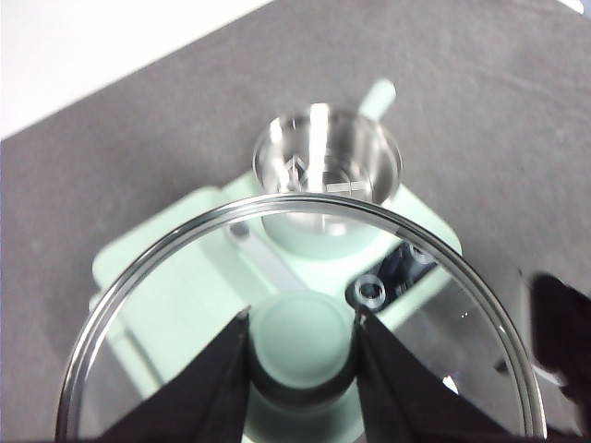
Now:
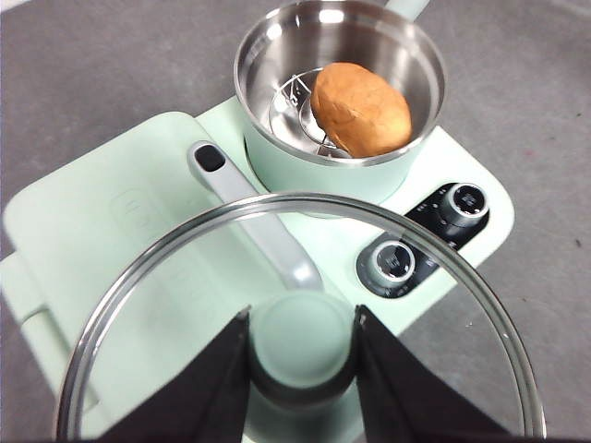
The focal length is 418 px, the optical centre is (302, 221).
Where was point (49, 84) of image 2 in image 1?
[107, 163]
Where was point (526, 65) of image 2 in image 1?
[480, 131]
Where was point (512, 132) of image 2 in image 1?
[468, 187]
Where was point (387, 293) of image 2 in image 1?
hidden
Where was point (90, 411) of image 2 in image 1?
hidden
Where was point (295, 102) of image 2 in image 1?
[296, 175]
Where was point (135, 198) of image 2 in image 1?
[184, 252]
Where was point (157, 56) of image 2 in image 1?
[189, 137]
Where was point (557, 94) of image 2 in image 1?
[504, 154]
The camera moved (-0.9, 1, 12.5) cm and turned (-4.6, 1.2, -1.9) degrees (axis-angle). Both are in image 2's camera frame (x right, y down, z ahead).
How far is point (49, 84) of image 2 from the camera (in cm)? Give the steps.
Same point in image 1: (107, 163)
Lens distortion: small
With the camera's turn undone = (107, 163) rotated by (4.6, -1.2, 1.9) degrees = (96, 121)
Shift in x = 96 - 49 = 47 px
Pixels from centre = 96 - 302 = -206 px
Depth = (focal length * move right - pixels from centre * move ahead) / shift = (418 * (-0.9) - (-206) * 12.5) / 47 = (-376.2 - (-2575)) / 47 = 2198.8 / 47 = 46.8 cm
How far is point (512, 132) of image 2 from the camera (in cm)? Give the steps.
Same point in image 1: (468, 187)
Lens distortion: small
With the camera's turn undone = (468, 187) rotated by (4.6, -1.2, 1.9) degrees = (461, 159)
Shift in x = 461 - 512 = -51 px
Pixels from centre = 461 - 302 = 159 px
Depth = (focal length * move right - pixels from centre * move ahead) / shift = (418 * (-0.9) - 159 * 12.5) / (-51) = (-376.2 - 1987.5) / (-51) = -2363.7 / (-51) = 46.3 cm
